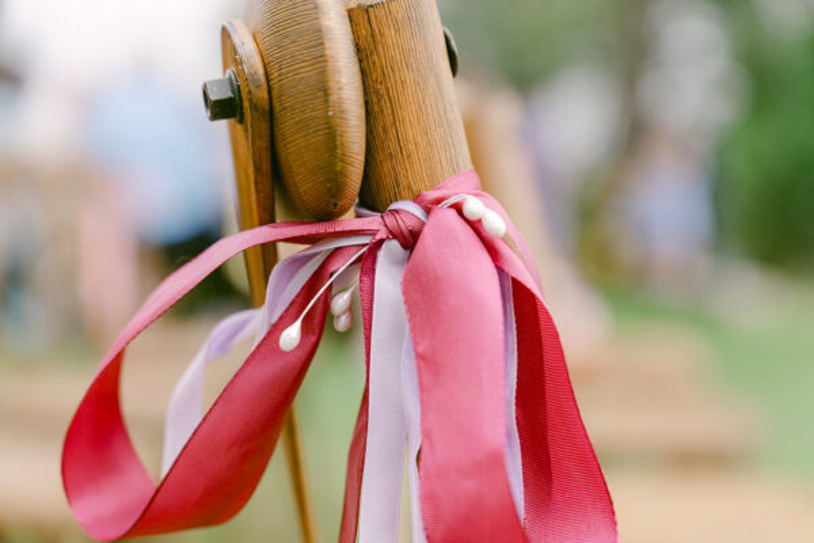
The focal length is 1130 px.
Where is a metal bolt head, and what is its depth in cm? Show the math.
Location: (223, 98)
Edges: (219, 120), (229, 69)
Size in the image = √((229 - 219)² + (120 - 69)²) = 52 px
Real size ≈ 1.3 cm
Depth = focal length · real size / size in the image = 1130 · 1.3 / 52 = 28.2 cm
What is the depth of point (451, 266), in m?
0.271
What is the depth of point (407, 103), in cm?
28.3
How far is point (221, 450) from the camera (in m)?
0.298
